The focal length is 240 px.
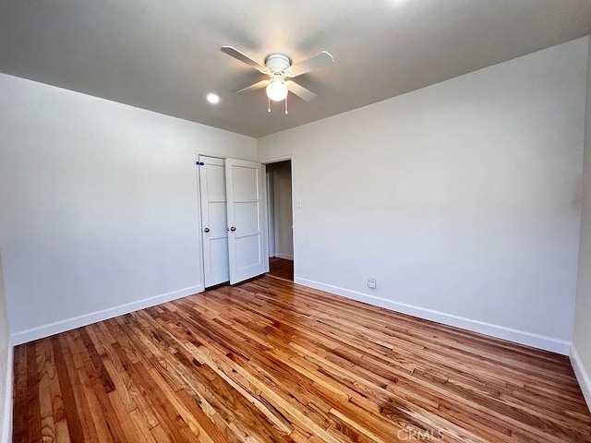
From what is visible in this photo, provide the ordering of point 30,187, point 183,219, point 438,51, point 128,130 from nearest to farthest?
1. point 438,51
2. point 30,187
3. point 128,130
4. point 183,219

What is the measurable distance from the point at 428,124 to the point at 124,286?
13.6ft

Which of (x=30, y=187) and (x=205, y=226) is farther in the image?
(x=205, y=226)

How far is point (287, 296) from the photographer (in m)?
3.53

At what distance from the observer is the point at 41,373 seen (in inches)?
77.0

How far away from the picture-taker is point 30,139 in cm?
240

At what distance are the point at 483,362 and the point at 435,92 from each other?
2.64 metres

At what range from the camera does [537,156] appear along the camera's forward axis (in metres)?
2.08

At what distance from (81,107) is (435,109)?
3.94 meters

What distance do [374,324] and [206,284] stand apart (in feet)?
8.60

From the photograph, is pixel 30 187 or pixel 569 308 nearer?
pixel 569 308

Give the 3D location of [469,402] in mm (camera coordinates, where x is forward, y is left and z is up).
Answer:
(1611, -1184, -1235)

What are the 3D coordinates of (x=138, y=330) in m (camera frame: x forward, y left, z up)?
(2.60, 1.72, -1.20)

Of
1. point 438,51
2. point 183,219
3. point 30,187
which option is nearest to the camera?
point 438,51

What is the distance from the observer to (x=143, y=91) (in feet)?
8.61

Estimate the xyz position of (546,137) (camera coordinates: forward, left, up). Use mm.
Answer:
(2037, -2157, 727)

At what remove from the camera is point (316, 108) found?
10.3 ft

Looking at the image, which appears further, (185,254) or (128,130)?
(185,254)

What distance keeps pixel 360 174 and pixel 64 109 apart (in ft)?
11.5

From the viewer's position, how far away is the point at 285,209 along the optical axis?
6.21m

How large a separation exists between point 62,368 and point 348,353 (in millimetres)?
2471

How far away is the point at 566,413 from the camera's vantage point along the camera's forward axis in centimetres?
152

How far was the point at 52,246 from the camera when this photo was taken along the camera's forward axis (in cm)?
253
